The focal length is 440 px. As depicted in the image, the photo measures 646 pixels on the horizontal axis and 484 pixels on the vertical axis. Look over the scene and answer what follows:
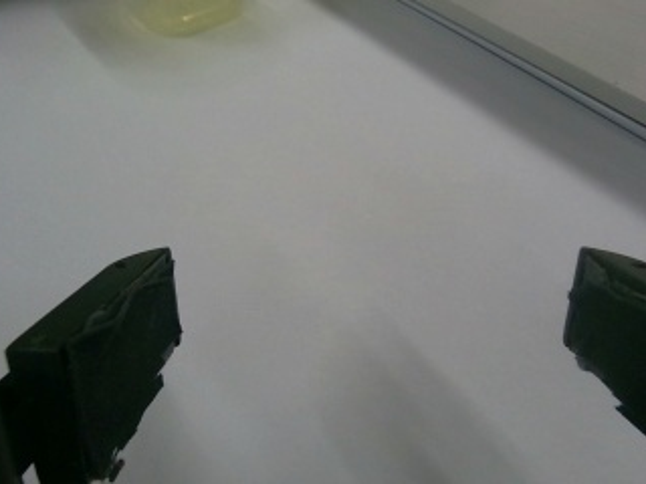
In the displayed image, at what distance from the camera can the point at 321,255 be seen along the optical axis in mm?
170

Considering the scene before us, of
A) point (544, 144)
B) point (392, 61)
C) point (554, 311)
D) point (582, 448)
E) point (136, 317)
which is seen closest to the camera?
point (136, 317)

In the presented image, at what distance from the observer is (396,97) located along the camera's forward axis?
0.221 m

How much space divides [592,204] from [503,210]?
1.48 inches

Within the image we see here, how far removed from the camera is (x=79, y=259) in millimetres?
174

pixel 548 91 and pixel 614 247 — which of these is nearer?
pixel 614 247

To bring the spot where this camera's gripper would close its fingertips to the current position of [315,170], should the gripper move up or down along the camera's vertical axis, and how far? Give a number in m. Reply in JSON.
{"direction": "up", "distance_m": 0.038}

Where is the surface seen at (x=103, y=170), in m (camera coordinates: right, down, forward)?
(-0.099, -0.032, 0.200)

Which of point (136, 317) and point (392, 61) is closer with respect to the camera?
point (136, 317)

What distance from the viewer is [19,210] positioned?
0.189 metres

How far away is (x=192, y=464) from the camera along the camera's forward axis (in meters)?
0.131

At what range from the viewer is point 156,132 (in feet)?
0.699

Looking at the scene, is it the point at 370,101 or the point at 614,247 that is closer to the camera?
the point at 614,247

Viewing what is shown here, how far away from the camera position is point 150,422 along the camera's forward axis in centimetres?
13.8

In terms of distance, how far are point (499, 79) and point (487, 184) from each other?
0.075 metres

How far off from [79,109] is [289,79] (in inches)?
4.25

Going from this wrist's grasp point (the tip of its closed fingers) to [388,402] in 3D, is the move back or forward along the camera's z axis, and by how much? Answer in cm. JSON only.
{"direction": "forward", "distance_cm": 2.6}

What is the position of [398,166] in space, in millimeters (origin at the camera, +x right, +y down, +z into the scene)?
(34, -34, 195)

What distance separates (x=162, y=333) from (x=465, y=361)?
101 mm

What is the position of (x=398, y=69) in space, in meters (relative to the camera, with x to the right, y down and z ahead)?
(0.041, -0.093, 0.234)

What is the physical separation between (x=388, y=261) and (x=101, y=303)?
0.378 ft

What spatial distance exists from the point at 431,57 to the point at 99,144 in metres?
0.177

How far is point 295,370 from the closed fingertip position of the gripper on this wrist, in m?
0.053

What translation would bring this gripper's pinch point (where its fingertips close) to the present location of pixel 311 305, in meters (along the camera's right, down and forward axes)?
(-0.015, 0.016, 0.046)

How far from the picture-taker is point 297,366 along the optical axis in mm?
146

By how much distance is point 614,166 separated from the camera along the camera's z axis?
0.190 metres

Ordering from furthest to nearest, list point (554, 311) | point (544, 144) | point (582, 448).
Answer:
1. point (544, 144)
2. point (554, 311)
3. point (582, 448)
